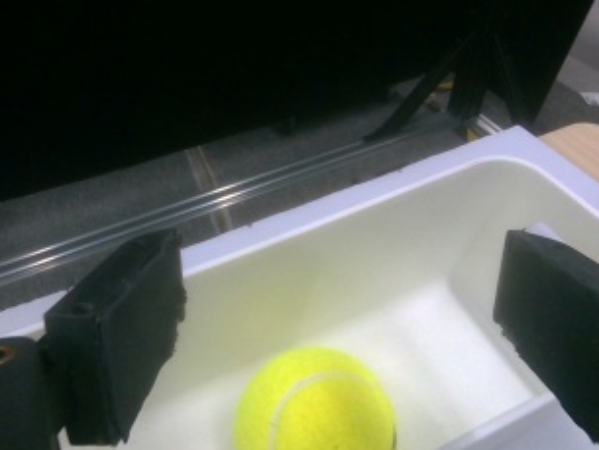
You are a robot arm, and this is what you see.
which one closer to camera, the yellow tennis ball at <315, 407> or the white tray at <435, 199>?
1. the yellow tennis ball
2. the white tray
1
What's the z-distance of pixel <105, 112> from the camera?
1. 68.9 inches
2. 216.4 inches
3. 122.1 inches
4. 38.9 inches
4
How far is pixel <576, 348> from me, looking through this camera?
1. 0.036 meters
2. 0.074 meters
2
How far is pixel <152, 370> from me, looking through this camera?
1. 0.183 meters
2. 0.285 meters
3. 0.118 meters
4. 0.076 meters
4
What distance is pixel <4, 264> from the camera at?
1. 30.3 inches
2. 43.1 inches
2
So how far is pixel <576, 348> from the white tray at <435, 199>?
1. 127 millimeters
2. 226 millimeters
1
